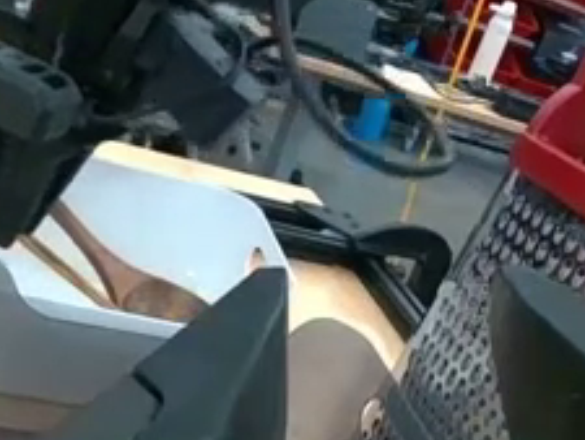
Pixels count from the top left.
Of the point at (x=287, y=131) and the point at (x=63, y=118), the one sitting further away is the point at (x=287, y=131).
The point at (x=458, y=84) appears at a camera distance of 277 centimetres.
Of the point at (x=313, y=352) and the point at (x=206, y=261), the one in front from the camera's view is the point at (x=313, y=352).
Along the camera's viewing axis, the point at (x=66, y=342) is 38 centimetres out.
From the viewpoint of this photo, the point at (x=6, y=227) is 38 centimetres away.
